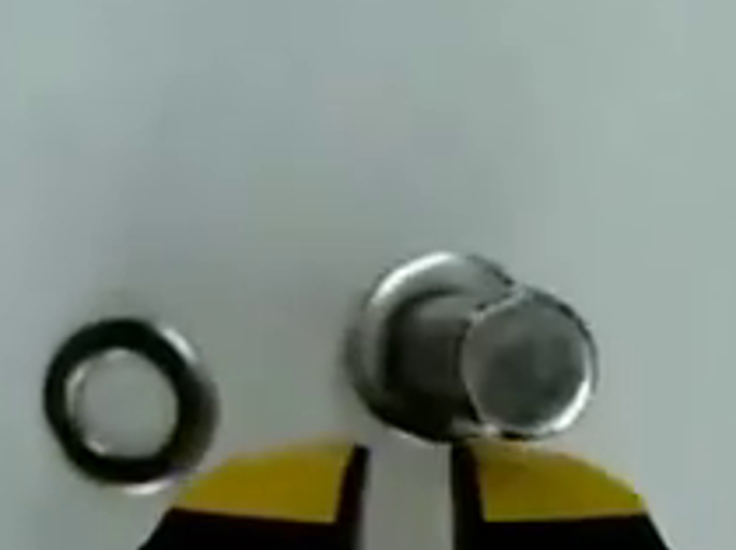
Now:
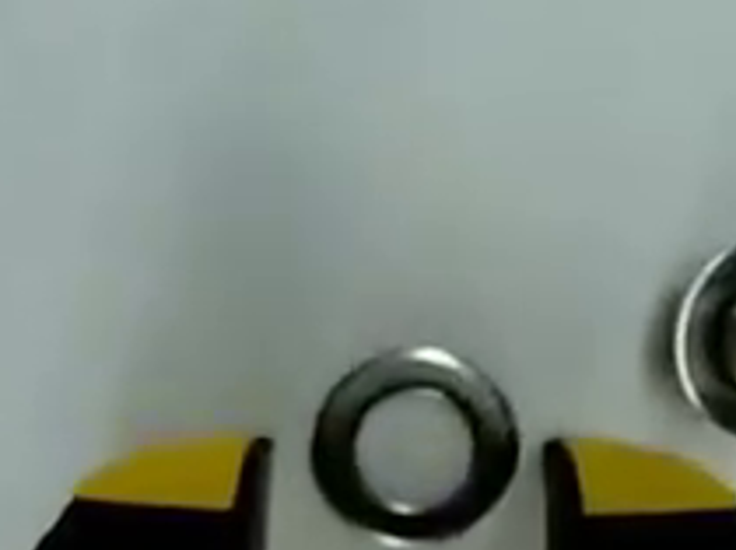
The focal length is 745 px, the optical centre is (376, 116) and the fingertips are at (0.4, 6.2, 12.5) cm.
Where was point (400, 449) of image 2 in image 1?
[110, 401]
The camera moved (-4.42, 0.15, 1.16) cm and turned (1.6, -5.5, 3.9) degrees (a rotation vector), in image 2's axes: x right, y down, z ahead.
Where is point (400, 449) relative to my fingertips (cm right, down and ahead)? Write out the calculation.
Same point in image 1: (110, 401)
Lens distortion: too large to triangulate
Depth ≈ 12.0 cm
Right of the camera ≈ 0.4 cm
Down from the camera ≈ 5.8 cm
Offset = (right, down, depth) - fingertips = (0.4, 5.8, 12.0) - (0.4, 6.2, 12.5) = (0.0, -0.4, -0.5) cm
Would the fingertips close on that exact spot? yes
